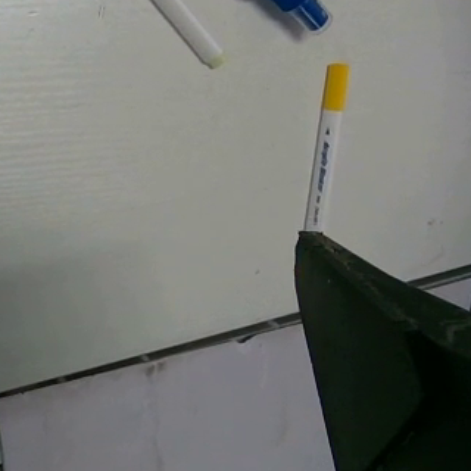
Ignoring sideways offset, the yellow-ended pen located at (337, 72) is ahead of the fingertips along the gripper's axis by 205 mm.
With respect to the gripper tips, the lateral displacement of the yellow-ended pen located at (337, 72) is 123 mm to the right.
